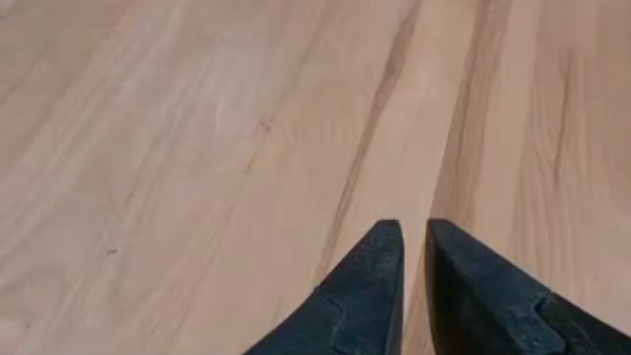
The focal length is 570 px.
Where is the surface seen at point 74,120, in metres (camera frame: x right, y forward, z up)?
(-0.110, 0.270, 0.026)

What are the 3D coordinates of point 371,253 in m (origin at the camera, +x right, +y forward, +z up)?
(0.009, 0.088, -0.012)

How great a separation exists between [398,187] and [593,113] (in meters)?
0.158

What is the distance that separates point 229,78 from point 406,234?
0.400 feet

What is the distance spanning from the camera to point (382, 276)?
80 millimetres

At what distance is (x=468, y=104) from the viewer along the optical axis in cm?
33.2

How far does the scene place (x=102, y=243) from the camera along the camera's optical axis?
0.814 feet

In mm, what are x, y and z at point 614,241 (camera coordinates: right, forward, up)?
(172, 314, -37)

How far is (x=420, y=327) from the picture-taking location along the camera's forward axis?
264 millimetres

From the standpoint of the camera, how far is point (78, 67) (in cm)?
28.2

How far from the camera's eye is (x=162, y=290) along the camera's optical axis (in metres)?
0.245

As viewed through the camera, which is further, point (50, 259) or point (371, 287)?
point (50, 259)

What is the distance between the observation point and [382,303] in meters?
0.072

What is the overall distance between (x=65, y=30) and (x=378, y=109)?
164mm

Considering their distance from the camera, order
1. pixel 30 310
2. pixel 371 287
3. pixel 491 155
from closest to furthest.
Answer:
pixel 371 287 < pixel 30 310 < pixel 491 155

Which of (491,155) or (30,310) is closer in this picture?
(30,310)

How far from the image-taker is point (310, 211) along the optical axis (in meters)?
0.277

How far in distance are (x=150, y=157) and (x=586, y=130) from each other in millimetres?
260

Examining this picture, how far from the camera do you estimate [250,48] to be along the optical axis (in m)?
0.311

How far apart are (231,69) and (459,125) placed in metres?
0.132

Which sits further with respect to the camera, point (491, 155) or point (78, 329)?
point (491, 155)

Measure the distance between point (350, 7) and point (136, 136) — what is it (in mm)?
152

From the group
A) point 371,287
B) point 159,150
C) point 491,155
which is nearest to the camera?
point 371,287
